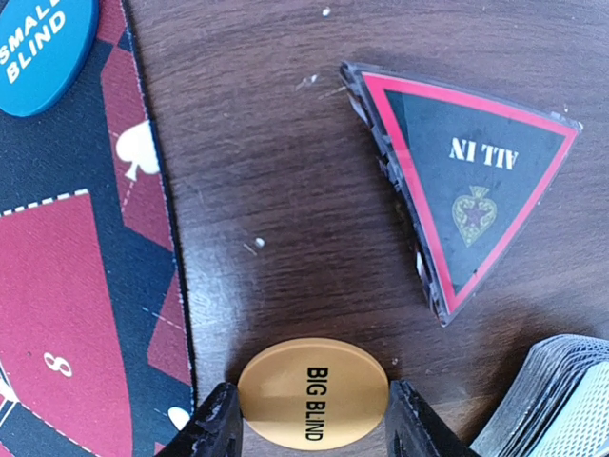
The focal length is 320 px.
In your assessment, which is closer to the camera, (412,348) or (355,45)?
(355,45)

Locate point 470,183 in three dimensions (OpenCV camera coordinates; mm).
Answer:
(37, -10, 68)

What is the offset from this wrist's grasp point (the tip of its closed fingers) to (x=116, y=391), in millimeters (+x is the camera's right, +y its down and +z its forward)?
(-71, 5, 0)

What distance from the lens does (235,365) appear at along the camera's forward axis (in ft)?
0.296

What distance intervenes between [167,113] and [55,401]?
0.428ft

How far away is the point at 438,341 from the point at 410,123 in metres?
0.064

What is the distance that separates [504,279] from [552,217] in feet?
0.081

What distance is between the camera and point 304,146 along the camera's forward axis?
0.247ft

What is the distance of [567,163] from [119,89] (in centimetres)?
12.9

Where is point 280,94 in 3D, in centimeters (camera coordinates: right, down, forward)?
(-0.7, -3.1, 7.2)

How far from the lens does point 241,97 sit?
0.237 ft

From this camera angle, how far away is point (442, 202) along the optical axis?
0.069 m

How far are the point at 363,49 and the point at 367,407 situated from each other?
102mm

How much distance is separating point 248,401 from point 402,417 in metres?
0.047

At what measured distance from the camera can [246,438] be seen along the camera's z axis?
9.8 cm

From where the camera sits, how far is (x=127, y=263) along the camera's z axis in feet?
0.262

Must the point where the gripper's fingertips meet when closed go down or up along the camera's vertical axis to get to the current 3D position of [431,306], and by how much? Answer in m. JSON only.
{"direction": "up", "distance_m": 0.033}

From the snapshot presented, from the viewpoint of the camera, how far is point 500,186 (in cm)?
6.8

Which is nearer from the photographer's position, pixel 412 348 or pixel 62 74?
pixel 62 74

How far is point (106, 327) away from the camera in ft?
0.280

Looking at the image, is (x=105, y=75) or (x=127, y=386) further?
(x=127, y=386)

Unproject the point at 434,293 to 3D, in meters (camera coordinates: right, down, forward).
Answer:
(0.032, 0.017, 0.077)

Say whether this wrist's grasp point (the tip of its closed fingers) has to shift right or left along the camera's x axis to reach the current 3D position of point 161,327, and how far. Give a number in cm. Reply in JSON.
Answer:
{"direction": "left", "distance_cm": 4.5}

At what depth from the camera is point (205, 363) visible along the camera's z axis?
90mm

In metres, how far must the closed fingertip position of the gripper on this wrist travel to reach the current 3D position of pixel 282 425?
0.015
